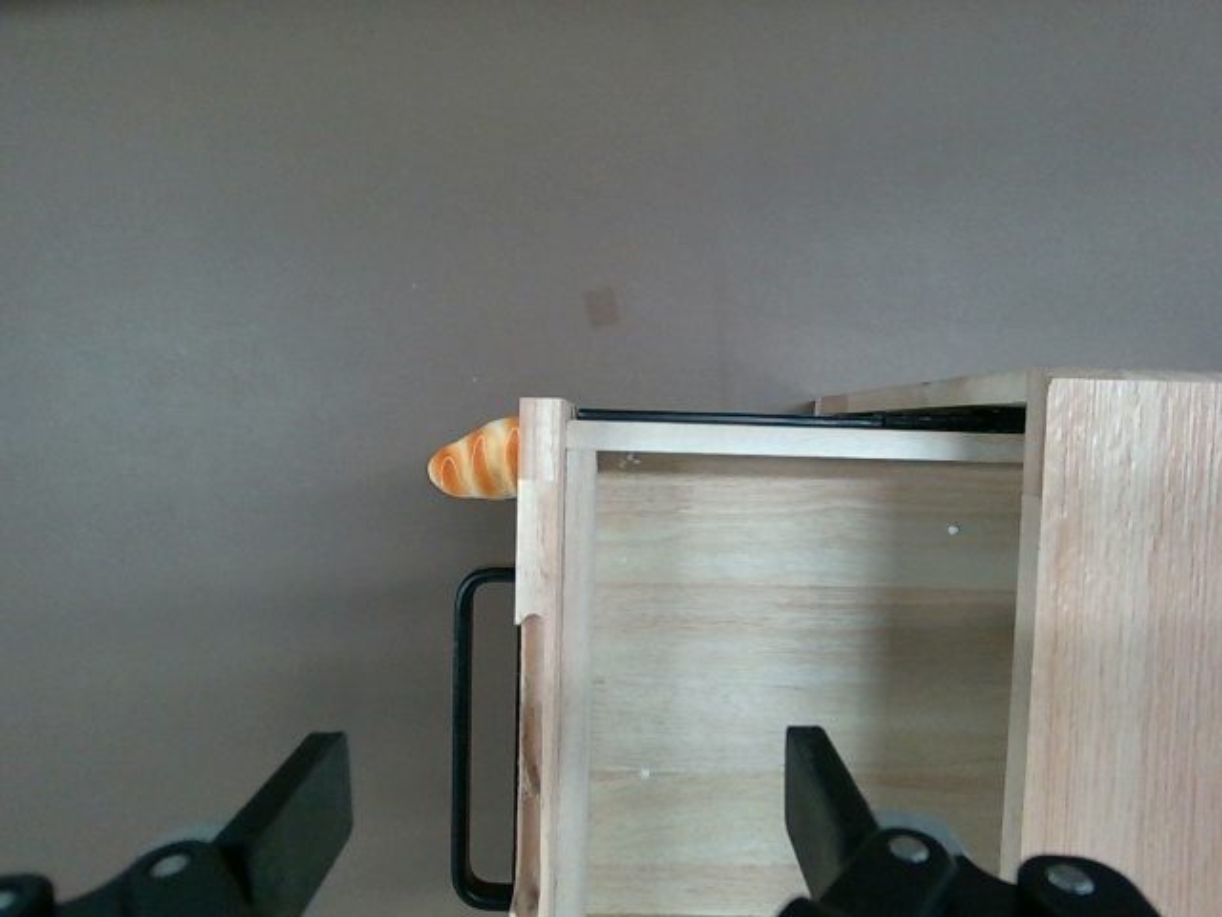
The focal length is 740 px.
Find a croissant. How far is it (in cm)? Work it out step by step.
Pixel: (478, 463)
Edge pixels: (473, 430), (473, 497)
Size in pixels = 497 - 430 = 67 px
True size ≈ 5.2 cm
Depth = focal length × true size / size in pixels = 740 × 5.2 / 67 = 57.4 cm
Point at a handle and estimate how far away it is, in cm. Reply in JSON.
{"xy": [461, 736], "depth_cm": 34.7}
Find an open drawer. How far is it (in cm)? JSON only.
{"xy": [802, 650], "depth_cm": 40.2}
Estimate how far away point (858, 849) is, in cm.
10.8
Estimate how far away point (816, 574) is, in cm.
40.0
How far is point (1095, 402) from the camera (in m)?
0.28
